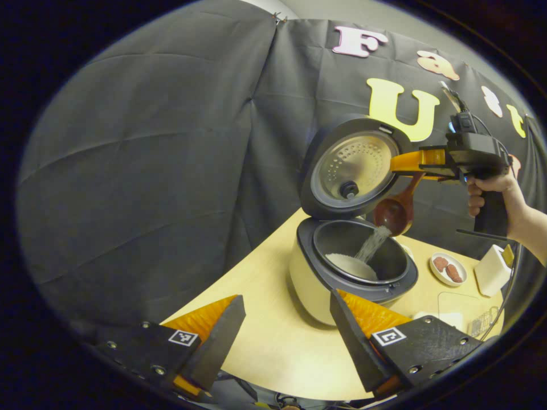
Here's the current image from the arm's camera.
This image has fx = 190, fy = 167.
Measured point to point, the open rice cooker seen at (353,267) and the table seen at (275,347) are 11.5 inches apart.
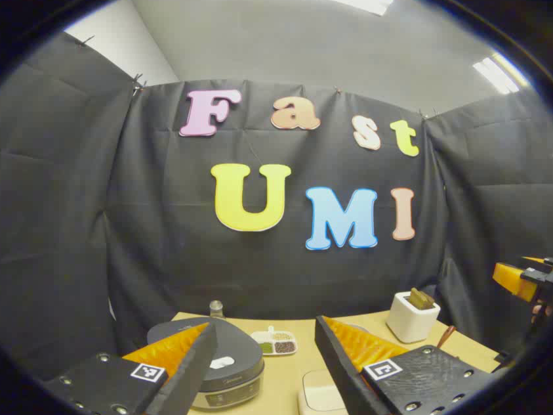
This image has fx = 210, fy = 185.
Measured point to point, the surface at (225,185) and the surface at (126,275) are 27.3 inches apart.
